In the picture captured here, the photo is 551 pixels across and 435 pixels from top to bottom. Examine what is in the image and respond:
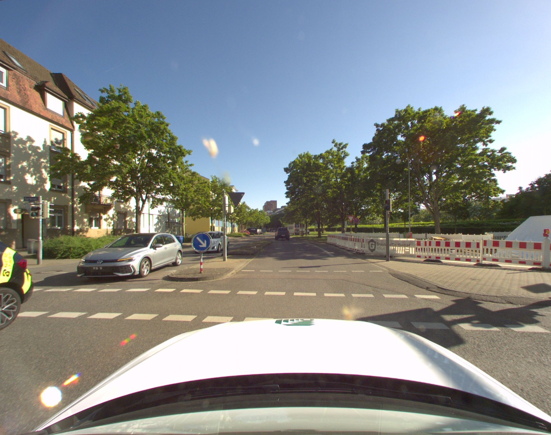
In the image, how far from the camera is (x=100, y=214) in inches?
1081

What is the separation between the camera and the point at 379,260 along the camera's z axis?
1105 cm

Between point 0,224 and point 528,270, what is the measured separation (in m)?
30.7

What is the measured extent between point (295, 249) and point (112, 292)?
1324 cm

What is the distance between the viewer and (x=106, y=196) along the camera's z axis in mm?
28358

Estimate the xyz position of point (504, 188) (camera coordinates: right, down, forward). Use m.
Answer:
(23.63, -2.97, 23.02)

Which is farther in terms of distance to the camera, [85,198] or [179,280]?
[85,198]

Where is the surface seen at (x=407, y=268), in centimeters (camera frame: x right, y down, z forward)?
(503, 190, 864)

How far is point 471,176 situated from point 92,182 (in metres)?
30.7

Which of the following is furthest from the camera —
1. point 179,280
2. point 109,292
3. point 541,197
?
point 541,197

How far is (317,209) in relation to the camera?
130 feet

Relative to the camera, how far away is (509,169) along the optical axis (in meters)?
16.4

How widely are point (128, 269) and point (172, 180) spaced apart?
16986 millimetres

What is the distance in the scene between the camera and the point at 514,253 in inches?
459

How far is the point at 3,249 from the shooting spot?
4.07 m

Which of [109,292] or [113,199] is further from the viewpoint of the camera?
[113,199]

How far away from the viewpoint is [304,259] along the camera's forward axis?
1204 cm

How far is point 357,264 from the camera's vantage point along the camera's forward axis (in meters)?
10.0

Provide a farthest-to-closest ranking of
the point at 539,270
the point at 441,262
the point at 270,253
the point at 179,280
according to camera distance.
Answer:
1. the point at 270,253
2. the point at 441,262
3. the point at 539,270
4. the point at 179,280

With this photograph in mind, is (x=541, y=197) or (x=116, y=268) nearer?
(x=116, y=268)

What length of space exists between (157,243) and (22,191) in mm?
19254

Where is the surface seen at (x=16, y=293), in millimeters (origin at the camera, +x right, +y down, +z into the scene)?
(-4198, 1234, 4154)

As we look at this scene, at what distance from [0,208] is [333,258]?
78.5 feet
